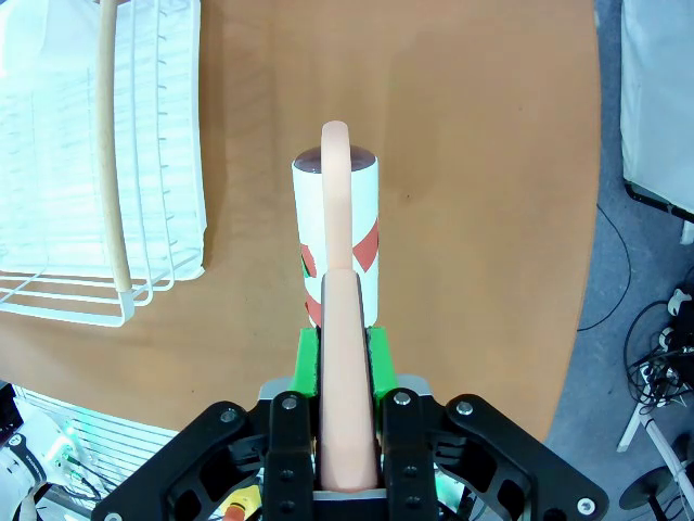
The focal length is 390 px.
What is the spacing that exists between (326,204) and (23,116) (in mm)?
523

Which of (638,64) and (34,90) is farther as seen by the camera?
(638,64)

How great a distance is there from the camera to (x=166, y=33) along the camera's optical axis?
1.099ft

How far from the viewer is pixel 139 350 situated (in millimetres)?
470

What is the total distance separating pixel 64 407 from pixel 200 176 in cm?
67.6

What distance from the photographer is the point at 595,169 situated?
34.1 cm

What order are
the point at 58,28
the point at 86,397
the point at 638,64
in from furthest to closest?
1. the point at 638,64
2. the point at 86,397
3. the point at 58,28

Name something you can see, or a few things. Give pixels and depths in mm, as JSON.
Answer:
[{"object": "lint roller", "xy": [337, 232], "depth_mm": 177}]

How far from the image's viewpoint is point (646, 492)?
1.692 meters

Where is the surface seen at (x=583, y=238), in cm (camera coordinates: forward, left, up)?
(36.8, -25.2, 3.2)

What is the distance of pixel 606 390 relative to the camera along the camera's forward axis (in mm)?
1492

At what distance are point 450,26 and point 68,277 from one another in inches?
21.95

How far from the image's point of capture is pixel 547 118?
0.331 meters

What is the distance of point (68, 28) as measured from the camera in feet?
0.776

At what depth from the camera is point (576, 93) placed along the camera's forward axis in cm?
31.8

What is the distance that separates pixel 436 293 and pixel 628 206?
4.287 ft

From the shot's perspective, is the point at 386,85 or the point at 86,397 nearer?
the point at 386,85

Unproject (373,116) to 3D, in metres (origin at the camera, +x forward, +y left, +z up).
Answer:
(0.350, -0.024, 0.142)
